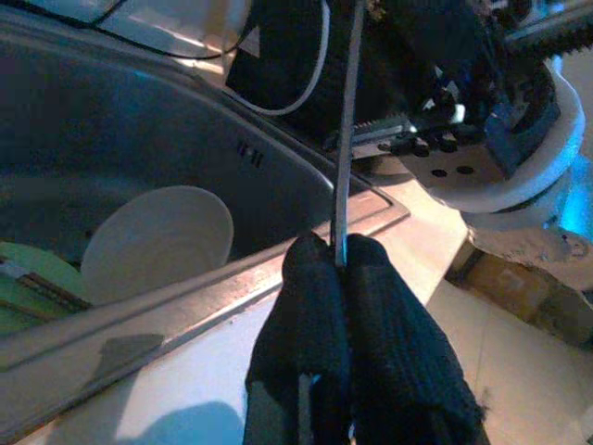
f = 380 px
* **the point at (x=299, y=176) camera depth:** 47 centimeters
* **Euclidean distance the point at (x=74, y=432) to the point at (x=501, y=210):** 18 centimeters
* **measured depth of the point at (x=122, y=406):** 13 centimeters
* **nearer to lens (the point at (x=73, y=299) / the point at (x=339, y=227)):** The point at (x=339, y=227)
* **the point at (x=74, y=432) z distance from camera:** 12 centimeters
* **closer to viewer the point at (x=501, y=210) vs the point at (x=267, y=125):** The point at (x=501, y=210)
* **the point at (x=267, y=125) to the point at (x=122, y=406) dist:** 43 centimeters
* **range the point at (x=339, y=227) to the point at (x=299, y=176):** 39 centimeters
